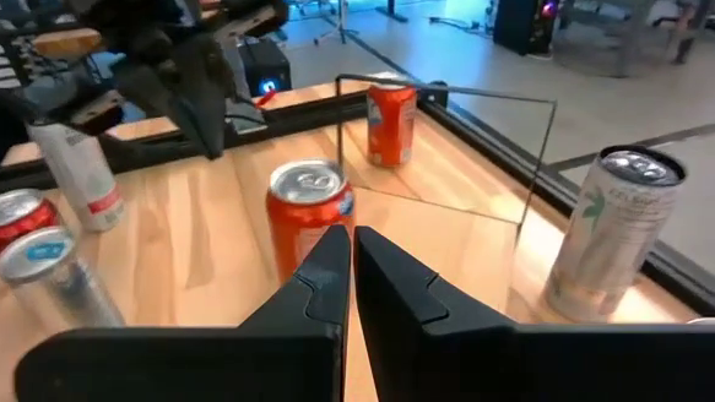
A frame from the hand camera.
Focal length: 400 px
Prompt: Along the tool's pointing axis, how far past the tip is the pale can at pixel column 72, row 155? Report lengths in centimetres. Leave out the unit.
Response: 33.3

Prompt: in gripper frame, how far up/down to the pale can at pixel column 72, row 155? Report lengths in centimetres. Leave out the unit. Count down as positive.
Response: 7.5

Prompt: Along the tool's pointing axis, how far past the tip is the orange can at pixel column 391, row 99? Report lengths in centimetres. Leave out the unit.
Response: 43.1

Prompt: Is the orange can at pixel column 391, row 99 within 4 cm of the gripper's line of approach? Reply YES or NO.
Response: NO

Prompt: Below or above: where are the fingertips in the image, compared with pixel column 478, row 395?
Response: above

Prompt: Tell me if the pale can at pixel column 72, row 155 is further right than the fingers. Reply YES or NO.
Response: NO

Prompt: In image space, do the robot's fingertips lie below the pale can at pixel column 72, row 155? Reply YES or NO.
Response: YES

